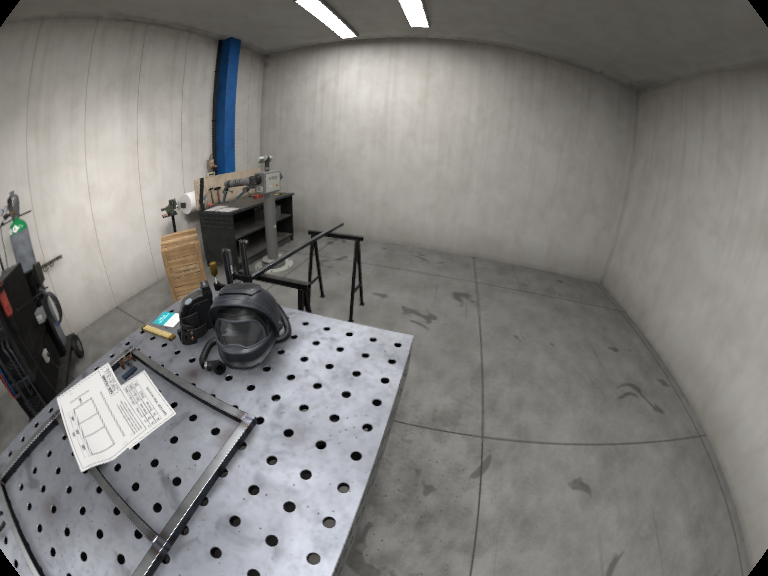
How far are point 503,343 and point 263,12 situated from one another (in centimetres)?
490.6

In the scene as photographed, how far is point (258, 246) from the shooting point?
3.974 m

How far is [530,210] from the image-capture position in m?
3.944

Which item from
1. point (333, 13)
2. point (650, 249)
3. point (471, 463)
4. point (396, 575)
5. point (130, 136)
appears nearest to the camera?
point (396, 575)

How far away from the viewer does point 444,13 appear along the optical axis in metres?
2.249

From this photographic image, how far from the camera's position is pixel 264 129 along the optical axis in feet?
14.446

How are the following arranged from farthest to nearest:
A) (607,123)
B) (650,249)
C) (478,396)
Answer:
(607,123)
(650,249)
(478,396)

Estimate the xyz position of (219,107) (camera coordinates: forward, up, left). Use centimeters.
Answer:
(318.9, 281.1, 256.2)

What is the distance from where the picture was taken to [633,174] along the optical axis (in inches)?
118.60

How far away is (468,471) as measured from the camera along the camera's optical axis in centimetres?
134.1

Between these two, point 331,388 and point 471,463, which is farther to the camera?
point 471,463

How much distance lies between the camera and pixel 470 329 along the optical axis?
2658mm

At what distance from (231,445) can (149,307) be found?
3042 millimetres

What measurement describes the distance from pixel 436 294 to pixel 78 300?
4352 mm

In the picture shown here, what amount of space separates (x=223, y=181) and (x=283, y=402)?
3939 mm

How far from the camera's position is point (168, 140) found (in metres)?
2.627

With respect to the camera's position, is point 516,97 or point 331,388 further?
point 516,97

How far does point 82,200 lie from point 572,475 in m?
5.021

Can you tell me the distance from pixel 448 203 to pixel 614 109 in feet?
11.241

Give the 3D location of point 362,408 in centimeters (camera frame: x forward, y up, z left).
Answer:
(78.4, -36.1, 6.4)

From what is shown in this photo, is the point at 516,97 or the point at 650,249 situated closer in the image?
the point at 650,249

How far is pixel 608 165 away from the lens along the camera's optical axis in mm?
3193

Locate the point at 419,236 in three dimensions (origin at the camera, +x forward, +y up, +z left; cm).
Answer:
(464.2, 86.9, -59.9)
